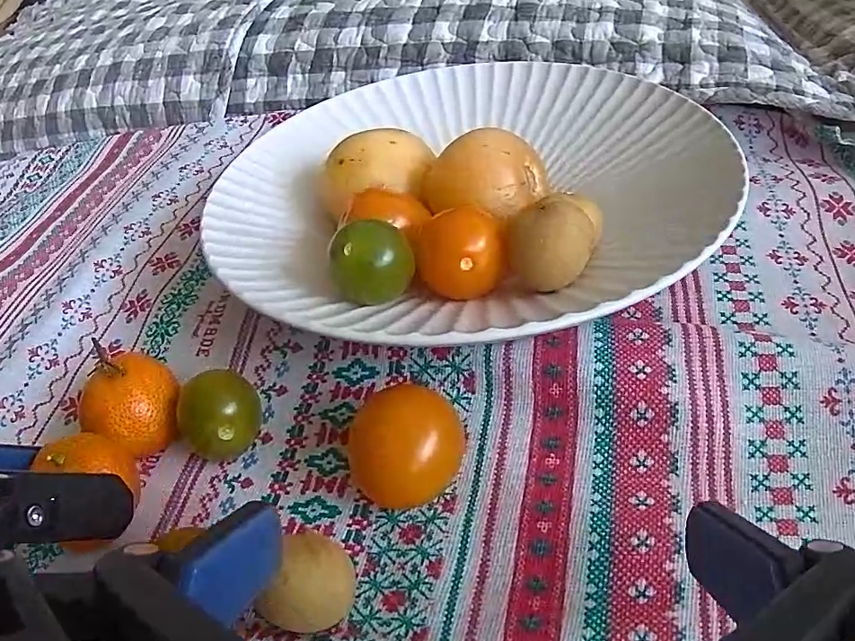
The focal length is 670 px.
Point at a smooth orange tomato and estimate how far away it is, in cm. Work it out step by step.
Location: (461, 258)
Opposite edges: (455, 209), (465, 299)
Size in the image = √((465 - 455)² + (299 - 209)²) = 91 px
Real size ≈ 2.9 cm
Depth = focal length × real size / size in the image = 670 × 2.9 / 91 = 21.4 cm
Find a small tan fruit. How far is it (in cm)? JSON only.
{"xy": [311, 593], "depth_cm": 15.1}
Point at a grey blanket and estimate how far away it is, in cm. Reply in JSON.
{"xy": [286, 22], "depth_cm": 39.3}
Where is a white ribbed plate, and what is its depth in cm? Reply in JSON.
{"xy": [665, 172], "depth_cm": 25.5}
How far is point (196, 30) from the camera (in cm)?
39.5
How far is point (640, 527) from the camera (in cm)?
17.3
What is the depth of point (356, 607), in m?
0.167
